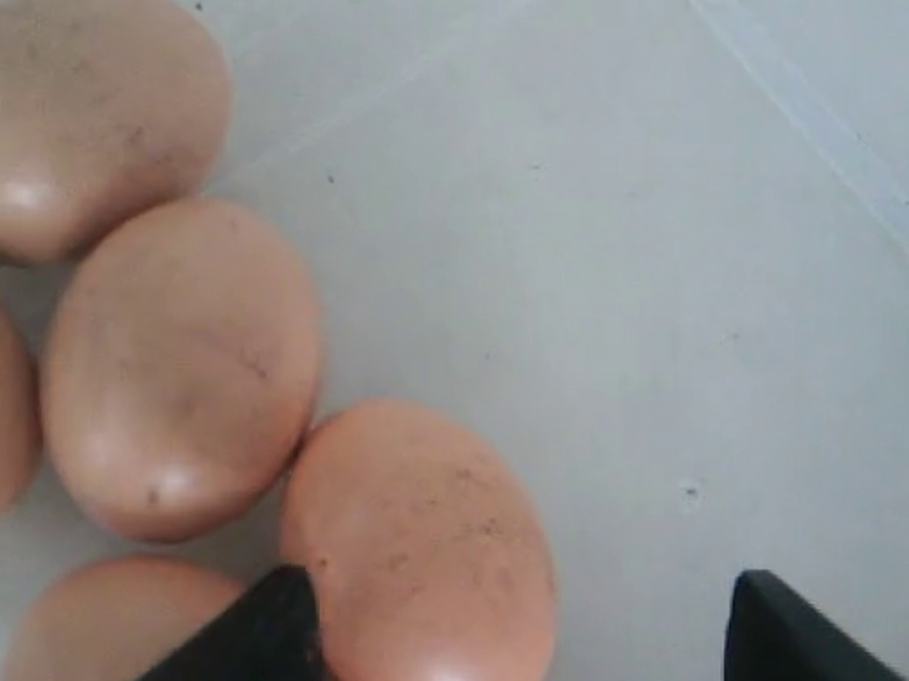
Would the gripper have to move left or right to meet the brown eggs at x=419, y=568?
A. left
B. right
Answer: A.
